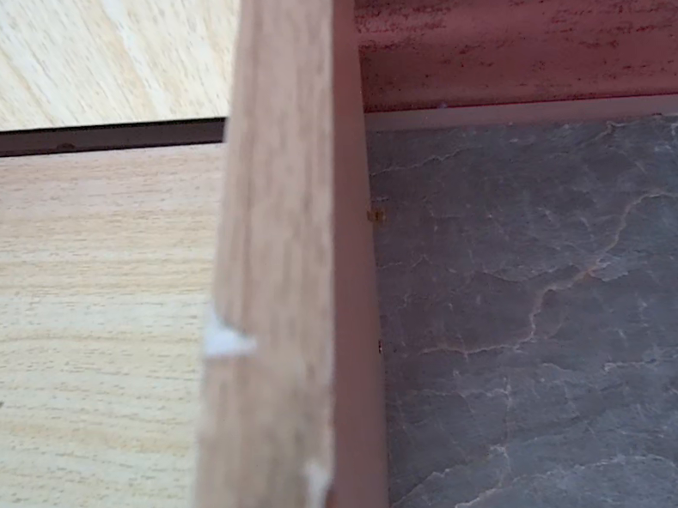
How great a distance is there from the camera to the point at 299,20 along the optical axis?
0.07 metres

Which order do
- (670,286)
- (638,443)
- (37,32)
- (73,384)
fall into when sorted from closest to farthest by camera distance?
(37,32) < (73,384) < (638,443) < (670,286)

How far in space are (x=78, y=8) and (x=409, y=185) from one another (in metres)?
0.37

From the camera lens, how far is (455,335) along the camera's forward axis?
1.407 feet

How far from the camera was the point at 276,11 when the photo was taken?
2.69 inches

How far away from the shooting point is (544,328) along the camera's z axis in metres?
0.43

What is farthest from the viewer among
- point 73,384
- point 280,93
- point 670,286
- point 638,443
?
point 670,286

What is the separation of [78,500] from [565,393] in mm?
338

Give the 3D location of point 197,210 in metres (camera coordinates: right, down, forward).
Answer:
(-0.047, -0.014, 0.187)

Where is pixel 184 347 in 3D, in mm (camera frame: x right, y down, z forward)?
(-47, 26, 173)

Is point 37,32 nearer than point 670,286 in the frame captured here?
Yes

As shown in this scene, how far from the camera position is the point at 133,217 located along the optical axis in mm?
185

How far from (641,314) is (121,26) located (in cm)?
40.3

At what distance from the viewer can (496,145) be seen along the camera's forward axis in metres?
0.50

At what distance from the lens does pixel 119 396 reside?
6.49 inches

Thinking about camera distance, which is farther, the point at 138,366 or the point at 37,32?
the point at 138,366

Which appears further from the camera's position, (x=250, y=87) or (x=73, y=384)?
(x=73, y=384)

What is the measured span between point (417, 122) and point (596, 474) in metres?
0.29

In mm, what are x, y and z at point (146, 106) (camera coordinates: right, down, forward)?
(-57, -41, 166)

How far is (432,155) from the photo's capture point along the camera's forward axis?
0.50 m

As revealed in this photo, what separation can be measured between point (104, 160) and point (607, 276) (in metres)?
0.37

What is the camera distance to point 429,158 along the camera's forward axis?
0.50m

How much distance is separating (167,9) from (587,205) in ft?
1.33
